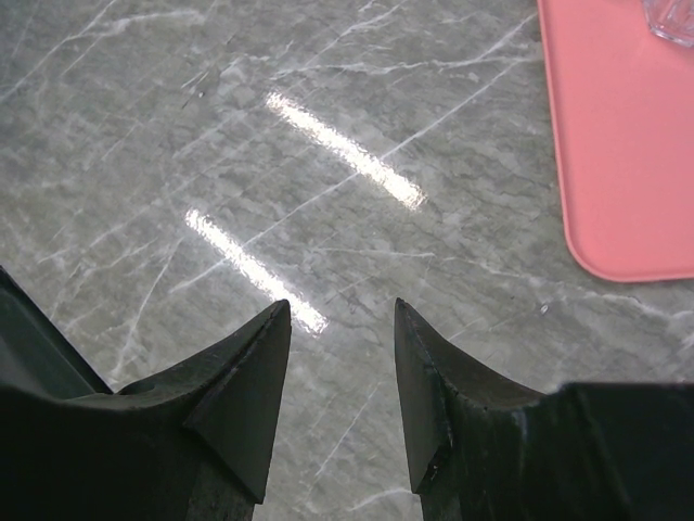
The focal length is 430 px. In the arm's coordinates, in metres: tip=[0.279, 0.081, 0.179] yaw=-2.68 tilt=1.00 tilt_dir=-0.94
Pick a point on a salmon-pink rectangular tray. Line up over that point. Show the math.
Salmon-pink rectangular tray: at (620, 81)
Going straight down, the gripper lands at: (409, 306)
Error right in the picture ≈ 0.145 m
Error up in the picture ≈ 0.150 m
Picture right, in the arm's axes = (cos(yaw), sin(yaw)) = (cos(-2.68), sin(-2.68)) = (-0.895, -0.445)
Picture up, in the arm's axes = (-sin(yaw), cos(yaw)) = (0.445, -0.895)
Move = error right · picture right + error up · picture up = 0.145 · (-0.895, -0.445) + 0.150 · (0.445, -0.895) = (-0.063, -0.199) m
New position = tip + move = (0.279, 0.081) + (-0.063, -0.199) = (0.216, -0.118) m
Distance to move = √((-0.063)² + (-0.199)²) = 0.209 m
Lined up to begin with (within 0.02 m)? 0.209 ≥ 0.02, so no
